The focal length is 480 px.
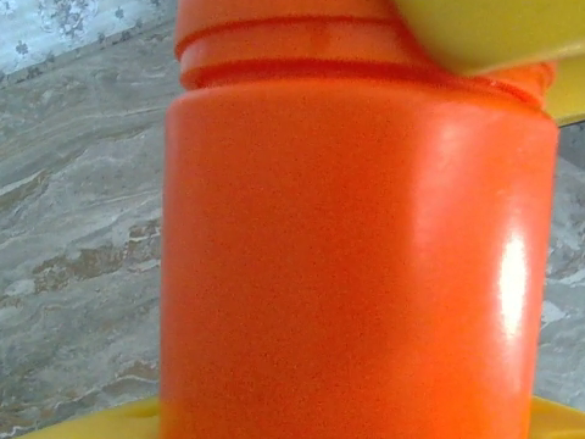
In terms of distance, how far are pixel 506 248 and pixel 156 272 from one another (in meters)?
0.333

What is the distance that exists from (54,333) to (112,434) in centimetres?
28.2

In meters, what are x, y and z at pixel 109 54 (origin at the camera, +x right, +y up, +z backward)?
(-0.192, 0.173, -0.519)

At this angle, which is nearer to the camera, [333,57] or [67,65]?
[333,57]

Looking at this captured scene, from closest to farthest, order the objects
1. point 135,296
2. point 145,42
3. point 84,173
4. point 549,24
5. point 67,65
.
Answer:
point 549,24
point 135,296
point 84,173
point 67,65
point 145,42

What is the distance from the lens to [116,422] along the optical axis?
2.80 inches

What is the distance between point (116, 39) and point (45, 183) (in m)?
0.240

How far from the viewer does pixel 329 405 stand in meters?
0.048

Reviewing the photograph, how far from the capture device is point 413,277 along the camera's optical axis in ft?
0.151

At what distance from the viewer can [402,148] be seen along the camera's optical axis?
0.044m

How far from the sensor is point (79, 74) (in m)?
0.487

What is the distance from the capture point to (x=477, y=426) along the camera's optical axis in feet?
0.167

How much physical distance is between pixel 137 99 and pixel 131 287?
21.6 centimetres

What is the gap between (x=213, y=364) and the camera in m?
0.052

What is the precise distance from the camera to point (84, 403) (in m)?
0.290

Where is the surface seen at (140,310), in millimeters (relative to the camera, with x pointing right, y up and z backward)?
(-104, -63, -334)

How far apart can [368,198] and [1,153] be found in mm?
440

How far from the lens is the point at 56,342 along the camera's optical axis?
0.312 metres

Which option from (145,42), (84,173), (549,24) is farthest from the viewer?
(145,42)

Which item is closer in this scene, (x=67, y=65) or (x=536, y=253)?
(x=536, y=253)

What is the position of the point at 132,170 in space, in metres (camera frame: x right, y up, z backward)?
(-0.136, 0.042, -0.418)

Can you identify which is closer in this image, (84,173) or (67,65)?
(84,173)

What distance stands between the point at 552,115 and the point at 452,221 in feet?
0.238
